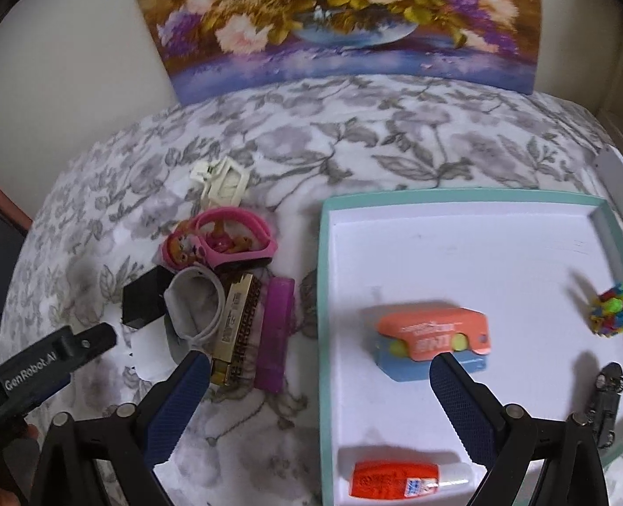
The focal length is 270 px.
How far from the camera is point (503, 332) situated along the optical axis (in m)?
0.149

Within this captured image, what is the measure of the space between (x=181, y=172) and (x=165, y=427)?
308mm

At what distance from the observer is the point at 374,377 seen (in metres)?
0.157

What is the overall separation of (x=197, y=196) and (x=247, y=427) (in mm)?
229

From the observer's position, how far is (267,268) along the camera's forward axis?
0.212 meters

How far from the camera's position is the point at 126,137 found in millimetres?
420

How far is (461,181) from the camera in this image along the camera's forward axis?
216mm

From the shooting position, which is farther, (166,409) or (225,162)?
(225,162)

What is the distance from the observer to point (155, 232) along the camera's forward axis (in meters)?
0.262

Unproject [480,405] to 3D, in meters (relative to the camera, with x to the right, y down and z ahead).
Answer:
(0.053, 0.047, 0.063)

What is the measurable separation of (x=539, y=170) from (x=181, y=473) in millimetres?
447

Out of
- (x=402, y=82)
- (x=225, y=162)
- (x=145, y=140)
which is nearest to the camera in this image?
(x=225, y=162)

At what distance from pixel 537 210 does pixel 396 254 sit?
0.147 meters

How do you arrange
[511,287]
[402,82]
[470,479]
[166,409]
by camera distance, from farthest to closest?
[402,82] > [511,287] > [470,479] > [166,409]

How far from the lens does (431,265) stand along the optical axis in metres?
0.183

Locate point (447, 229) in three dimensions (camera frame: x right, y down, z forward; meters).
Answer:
(0.106, -0.020, 0.193)

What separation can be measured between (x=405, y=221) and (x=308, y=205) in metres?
0.082

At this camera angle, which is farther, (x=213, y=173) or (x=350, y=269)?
(x=213, y=173)

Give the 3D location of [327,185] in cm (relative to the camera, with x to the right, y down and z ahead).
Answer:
(1.4, -5.9, 23.1)

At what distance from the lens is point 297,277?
7.99 inches

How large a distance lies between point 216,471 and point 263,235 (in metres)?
0.188

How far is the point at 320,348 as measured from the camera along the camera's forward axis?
0.147 m

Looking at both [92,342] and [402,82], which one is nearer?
[92,342]
